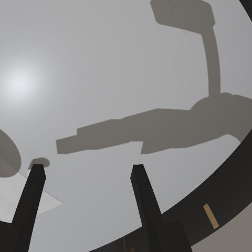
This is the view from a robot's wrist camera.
Does the camera see the surface at (88,28) at a greater distance than the surface at (110,92)? True or false?
false
Which lies at the greater depth: the surface at (228,84) or the surface at (195,10)?
The surface at (228,84) is more distant.
Tell me which of the surface at (37,75) and the surface at (168,118) is more distant from the lens.
The surface at (168,118) is the more distant one.
Give the depth of the surface at (220,16) relative to the camera. Report lengths in cm.
Looks like 12.5 centimetres.
